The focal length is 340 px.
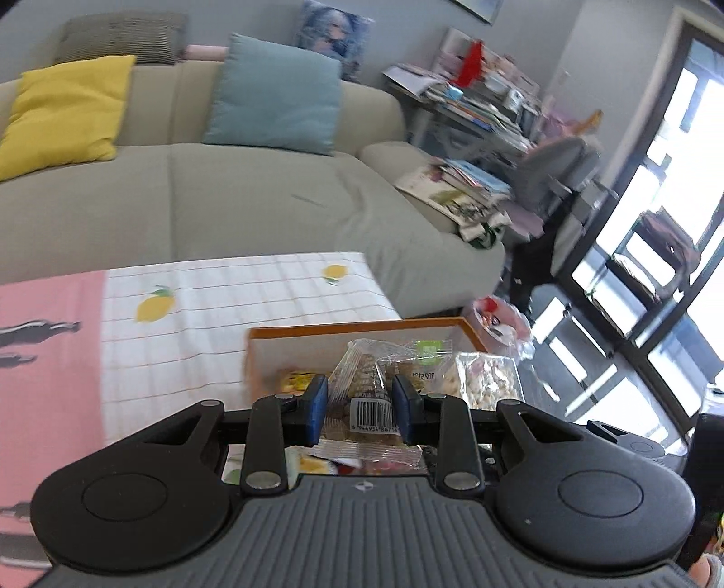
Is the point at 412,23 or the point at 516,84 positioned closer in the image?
the point at 412,23

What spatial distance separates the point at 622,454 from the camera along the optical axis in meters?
0.06

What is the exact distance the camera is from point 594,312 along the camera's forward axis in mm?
1748

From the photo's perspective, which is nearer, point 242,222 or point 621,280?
point 242,222

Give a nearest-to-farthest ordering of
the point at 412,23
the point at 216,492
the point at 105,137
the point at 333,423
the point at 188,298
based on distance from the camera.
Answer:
the point at 216,492, the point at 333,423, the point at 188,298, the point at 105,137, the point at 412,23

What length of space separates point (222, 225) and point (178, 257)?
0.406 ft

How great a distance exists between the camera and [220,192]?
71.4 centimetres

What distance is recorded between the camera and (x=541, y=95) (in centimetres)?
171.5

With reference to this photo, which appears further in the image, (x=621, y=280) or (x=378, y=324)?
(x=621, y=280)

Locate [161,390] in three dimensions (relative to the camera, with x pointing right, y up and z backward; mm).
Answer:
(-248, -107, -349)

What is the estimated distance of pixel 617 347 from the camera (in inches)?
65.21

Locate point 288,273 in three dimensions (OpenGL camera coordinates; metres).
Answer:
(-0.136, 0.052, -0.591)

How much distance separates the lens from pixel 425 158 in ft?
4.04

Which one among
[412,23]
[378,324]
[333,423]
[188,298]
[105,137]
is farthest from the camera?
[412,23]

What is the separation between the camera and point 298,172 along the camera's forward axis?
2.960 feet

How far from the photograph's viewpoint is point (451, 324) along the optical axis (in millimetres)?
458

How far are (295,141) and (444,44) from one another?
3.365 feet

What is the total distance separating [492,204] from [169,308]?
39.00 inches

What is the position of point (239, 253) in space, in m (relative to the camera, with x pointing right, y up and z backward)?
(-0.235, 0.093, -0.599)

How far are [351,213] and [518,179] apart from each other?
74.1 cm

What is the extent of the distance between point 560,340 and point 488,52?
1.75m

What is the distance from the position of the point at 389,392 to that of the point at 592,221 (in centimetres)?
229.0

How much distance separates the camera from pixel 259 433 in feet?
0.26
